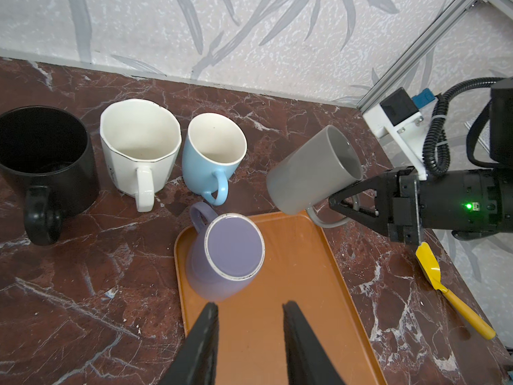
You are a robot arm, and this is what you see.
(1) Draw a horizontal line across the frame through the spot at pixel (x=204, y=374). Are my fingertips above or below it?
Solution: In the frame, the fingertips are above the spot at pixel (x=204, y=374).
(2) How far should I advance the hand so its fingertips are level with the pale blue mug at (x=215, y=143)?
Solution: 28.3 cm along the approach axis.
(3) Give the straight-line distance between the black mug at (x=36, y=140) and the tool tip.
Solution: I estimate 31.2 cm.
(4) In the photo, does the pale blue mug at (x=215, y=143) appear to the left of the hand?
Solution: yes
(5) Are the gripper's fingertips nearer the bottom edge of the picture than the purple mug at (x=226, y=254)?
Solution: Yes.
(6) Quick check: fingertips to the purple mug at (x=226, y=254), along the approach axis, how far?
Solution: Estimated 13.4 cm.
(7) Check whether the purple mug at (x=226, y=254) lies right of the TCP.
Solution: no
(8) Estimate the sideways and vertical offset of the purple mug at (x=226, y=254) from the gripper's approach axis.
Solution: Move the gripper 2.5 cm left and 9.1 cm down.
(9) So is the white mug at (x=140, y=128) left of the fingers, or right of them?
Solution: Should be left.
